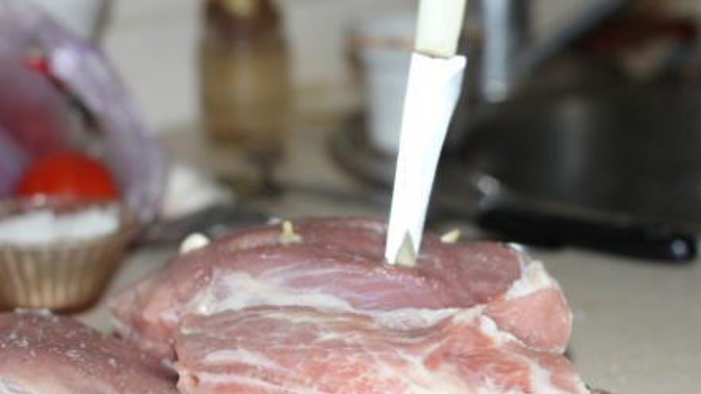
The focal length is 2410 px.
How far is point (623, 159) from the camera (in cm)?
184.4
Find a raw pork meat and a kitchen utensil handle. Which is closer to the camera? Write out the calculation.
Raw pork meat: pixel (364, 343), depth ≈ 108.9 cm
Kitchen utensil handle: pixel (590, 234), depth ≈ 145.7 cm
Comparison: 108.9 < 145.7
Closer to the camera: raw pork meat
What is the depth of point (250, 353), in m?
1.10
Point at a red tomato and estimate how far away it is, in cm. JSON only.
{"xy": [69, 177], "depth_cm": 145.9}
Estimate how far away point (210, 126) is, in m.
1.82
